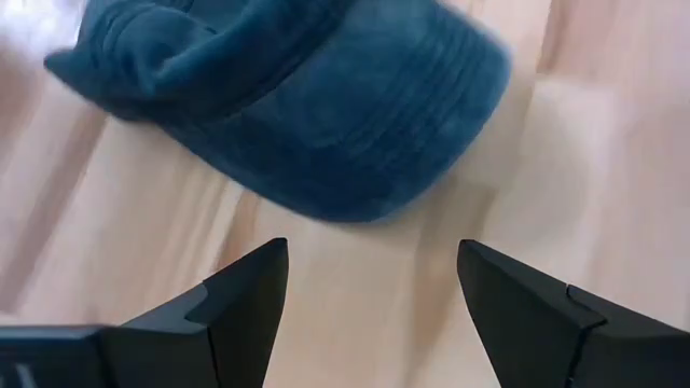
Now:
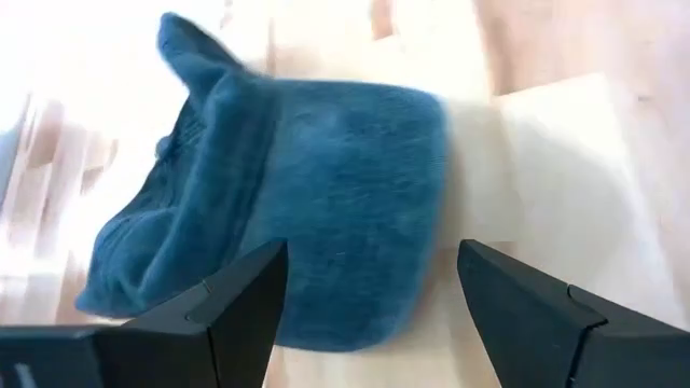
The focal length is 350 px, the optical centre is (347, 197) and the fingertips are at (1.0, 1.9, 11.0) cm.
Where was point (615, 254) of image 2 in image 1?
[564, 227]
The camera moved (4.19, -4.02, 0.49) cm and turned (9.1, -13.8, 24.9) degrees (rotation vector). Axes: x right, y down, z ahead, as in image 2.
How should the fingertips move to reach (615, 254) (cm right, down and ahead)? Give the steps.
Match in image 1: (564, 227)
Lens distortion: small
Without the rotation = (564, 227) rotated by (-9.1, 13.8, -24.9) degrees = (707, 158)
Shift in y = 158 - 254 = -96 px
Pixels from centre = 158 - 197 = -39 px
Depth = (focal length * move down - pixels from centre * move ahead) / shift = (350 * (-4.02) - (-39) * 0.49) / (-96) = (-1407 - (-19.11)) / (-96) = -1387.89 / (-96) = 14.5 cm
Right of the camera = (x - centre x) * depth / focal length = (615 - 347) * 14.5 / 350 = 11.1 cm
Down from the camera = (y - centre y) * depth / focal length = (254 - 197) * 14.5 / 350 = 2.4 cm
Offset = (right, down, depth) - fingertips = (11.1, 2.4, 14.5) - (1.0, 1.9, 11.0) = (10.1, 0.5, 3.5) cm
Would closing now pinch that exact spot? no
